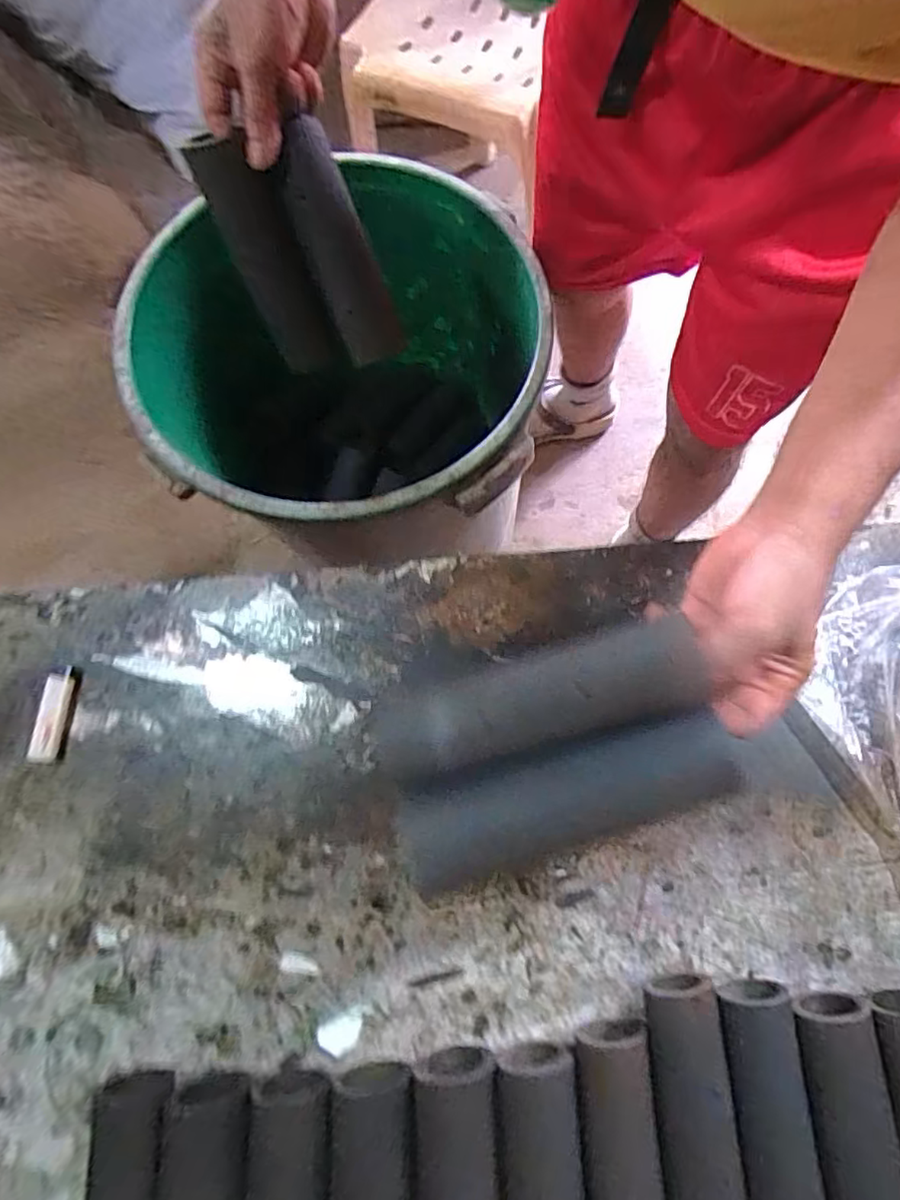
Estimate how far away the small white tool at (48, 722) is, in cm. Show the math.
Edges: (66, 668), (42, 764)
Actual size across the view ≈ 8.4 cm
Apparent size = √((66 - 42)² + (764 - 668)²) = 99 px
Focal length ≈ 610 px
Distance = focal length × actual size / apparent size = 610 × 8.4 / 99 = 51.8 cm
